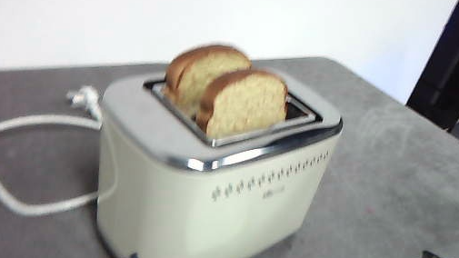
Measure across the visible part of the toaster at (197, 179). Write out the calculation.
Physical size ≈ 24.4 cm
Edges: (99, 183), (322, 176)
Size in pixels = √((322 - 99)² + (183 - 176)²) = 223 px
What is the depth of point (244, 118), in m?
0.404
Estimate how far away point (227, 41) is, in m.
0.973
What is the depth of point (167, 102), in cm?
39.5
